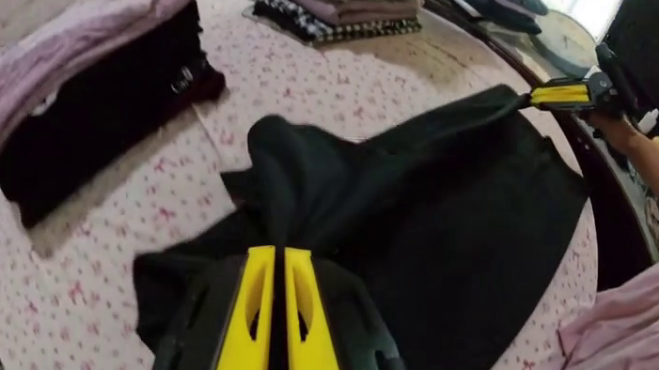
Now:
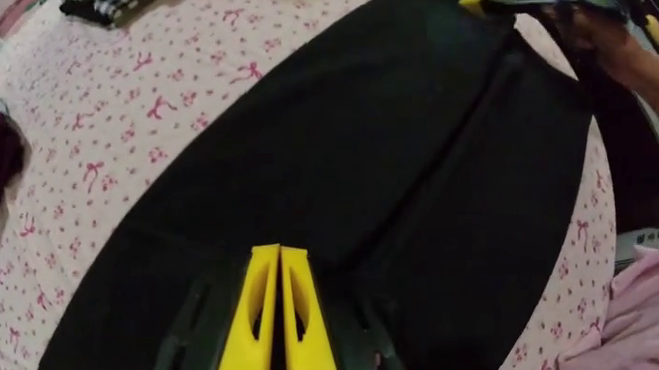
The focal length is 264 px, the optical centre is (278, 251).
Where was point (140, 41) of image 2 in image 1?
[337, 66]
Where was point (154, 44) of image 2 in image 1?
[349, 74]
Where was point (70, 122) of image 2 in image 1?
[279, 90]
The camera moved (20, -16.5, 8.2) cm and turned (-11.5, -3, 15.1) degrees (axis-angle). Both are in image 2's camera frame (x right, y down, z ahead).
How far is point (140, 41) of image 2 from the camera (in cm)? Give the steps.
Same point in image 1: (337, 66)
Lens distortion: too large to triangulate
Depth by eye ≈ 25.0 cm
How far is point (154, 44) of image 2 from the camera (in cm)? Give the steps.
Same point in image 1: (349, 74)
Lens distortion: too large to triangulate
Depth by eye ≈ 24.4 cm
